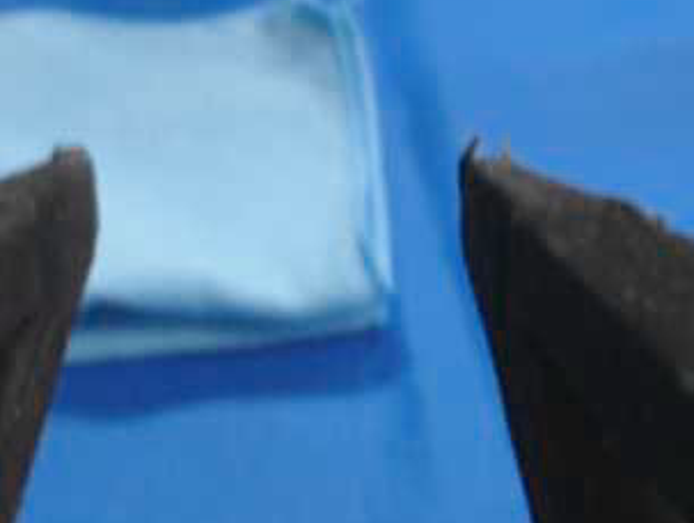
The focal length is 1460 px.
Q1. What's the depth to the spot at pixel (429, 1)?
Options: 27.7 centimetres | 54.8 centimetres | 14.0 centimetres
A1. 54.8 centimetres

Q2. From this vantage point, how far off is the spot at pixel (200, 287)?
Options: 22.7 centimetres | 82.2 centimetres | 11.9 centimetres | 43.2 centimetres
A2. 43.2 centimetres

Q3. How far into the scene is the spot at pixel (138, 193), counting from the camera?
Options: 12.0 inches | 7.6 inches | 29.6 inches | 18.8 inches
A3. 18.8 inches

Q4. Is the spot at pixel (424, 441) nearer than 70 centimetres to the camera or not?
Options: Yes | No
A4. Yes

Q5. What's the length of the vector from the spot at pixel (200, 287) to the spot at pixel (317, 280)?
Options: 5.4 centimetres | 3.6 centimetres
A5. 3.6 centimetres

